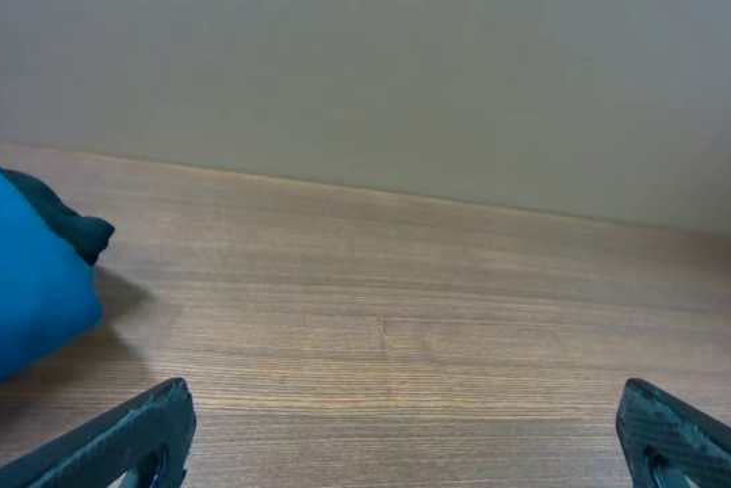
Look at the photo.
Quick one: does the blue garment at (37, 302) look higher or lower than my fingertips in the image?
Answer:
Higher
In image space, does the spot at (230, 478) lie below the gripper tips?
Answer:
Yes
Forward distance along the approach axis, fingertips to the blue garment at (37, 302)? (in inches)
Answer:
About 4.7 in
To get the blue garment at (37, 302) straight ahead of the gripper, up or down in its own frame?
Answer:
Down
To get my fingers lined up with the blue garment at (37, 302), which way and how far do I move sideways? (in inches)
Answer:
Left by 7.7 in
